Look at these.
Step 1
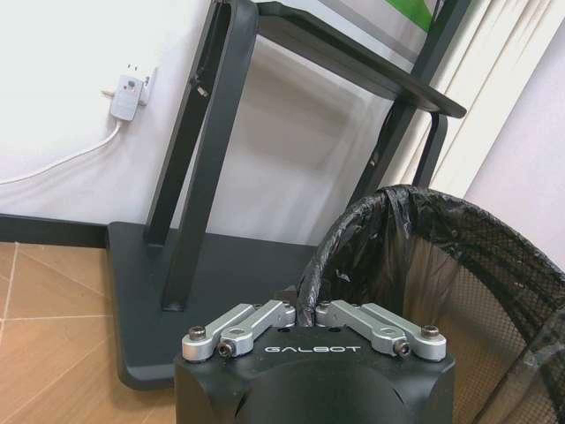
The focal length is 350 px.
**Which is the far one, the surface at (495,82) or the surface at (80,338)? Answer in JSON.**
{"value": "surface at (495,82)"}

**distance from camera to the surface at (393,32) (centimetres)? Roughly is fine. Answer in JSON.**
{"value_cm": 94}

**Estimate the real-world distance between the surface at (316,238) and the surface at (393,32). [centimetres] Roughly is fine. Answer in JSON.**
{"value_cm": 65}

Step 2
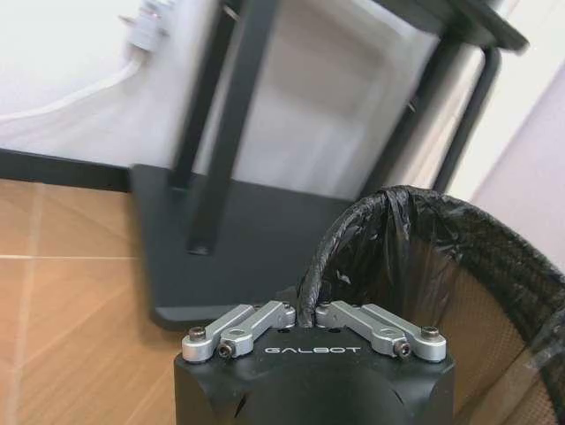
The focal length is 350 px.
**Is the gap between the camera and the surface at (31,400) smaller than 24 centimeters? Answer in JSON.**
{"value": false}

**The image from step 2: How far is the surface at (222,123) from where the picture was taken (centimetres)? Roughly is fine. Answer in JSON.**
{"value_cm": 50}

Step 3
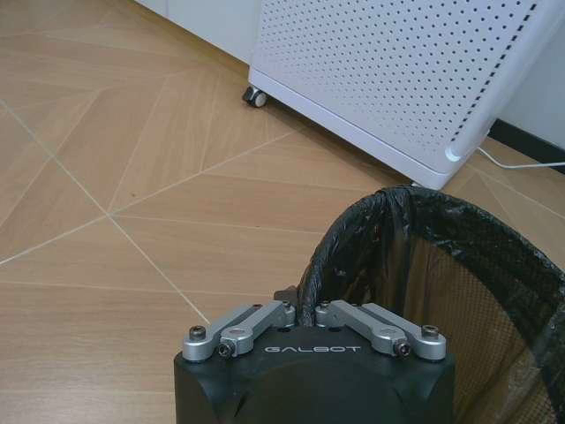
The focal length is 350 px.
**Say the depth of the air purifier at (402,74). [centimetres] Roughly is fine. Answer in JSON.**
{"value_cm": 66}

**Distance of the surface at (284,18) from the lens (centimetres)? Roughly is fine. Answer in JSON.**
{"value_cm": 77}

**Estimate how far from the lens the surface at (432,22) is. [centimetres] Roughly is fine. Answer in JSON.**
{"value_cm": 59}

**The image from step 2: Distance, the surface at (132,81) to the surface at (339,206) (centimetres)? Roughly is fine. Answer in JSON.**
{"value_cm": 61}

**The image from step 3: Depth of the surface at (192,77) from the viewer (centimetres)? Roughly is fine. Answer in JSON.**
{"value_cm": 102}

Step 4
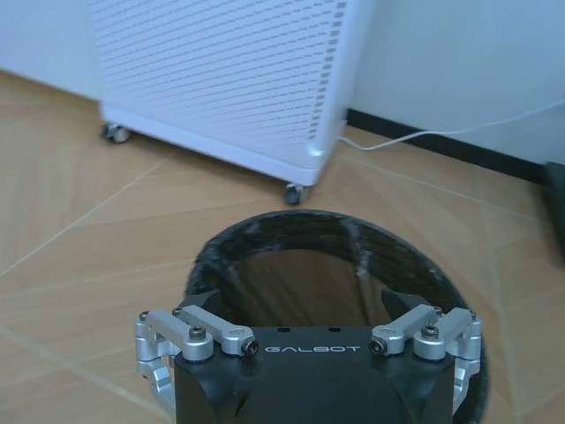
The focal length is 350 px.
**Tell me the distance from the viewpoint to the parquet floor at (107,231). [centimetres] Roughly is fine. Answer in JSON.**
{"value_cm": 67}

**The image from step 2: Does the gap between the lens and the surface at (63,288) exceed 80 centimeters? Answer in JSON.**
{"value": false}

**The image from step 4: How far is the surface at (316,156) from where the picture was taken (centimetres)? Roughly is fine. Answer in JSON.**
{"value_cm": 73}

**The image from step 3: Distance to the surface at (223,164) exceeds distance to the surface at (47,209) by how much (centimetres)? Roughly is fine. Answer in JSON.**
{"value_cm": 17}

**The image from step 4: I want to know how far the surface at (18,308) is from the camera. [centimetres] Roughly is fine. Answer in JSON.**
{"value_cm": 52}

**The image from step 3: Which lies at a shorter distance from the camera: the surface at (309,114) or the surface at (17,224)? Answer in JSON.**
{"value": "surface at (17,224)"}

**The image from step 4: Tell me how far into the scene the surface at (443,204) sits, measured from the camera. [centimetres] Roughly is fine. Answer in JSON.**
{"value_cm": 93}

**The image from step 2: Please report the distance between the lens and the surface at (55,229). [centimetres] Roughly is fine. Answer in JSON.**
{"value_cm": 62}

